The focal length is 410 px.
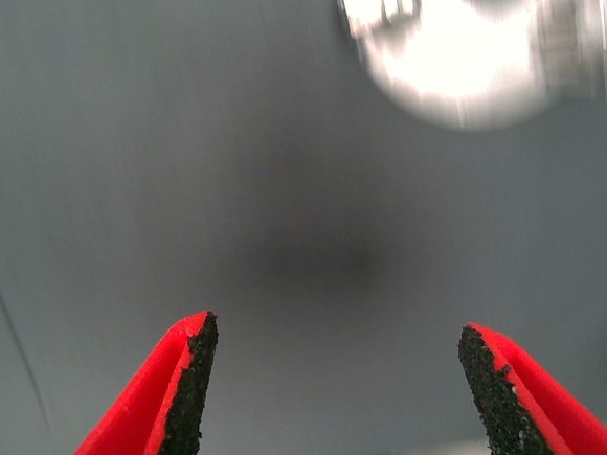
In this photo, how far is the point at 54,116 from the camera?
0.175 metres

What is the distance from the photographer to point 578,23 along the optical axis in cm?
17.9

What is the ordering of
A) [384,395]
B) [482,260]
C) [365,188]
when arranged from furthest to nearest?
[384,395] > [482,260] > [365,188]

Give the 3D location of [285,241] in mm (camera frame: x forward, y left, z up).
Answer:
(206, 9, -7)

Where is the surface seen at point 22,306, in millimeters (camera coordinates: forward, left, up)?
(203, 142, -40)

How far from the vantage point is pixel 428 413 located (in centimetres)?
25.5

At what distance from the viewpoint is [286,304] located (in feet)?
0.717

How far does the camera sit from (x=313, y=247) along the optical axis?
209 mm

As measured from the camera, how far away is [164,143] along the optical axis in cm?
18.3

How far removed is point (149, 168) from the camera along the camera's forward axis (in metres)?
0.186

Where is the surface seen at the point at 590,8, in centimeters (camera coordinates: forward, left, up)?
(17.7, -12.4, 9.4)

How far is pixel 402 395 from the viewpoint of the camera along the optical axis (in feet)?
0.813

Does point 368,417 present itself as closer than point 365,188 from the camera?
No

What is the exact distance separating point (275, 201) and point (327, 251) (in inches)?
1.49

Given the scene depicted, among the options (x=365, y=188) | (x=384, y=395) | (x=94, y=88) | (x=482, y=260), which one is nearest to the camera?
(x=94, y=88)

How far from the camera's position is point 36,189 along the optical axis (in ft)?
0.605

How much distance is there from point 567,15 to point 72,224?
0.795 feet

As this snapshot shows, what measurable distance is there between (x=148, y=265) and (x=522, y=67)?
20.0 centimetres

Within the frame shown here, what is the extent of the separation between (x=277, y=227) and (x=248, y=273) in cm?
2.9

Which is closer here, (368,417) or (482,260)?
(482,260)

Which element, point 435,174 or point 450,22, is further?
point 435,174

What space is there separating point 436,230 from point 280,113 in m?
0.100

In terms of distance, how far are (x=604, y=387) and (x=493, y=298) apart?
11.5 cm
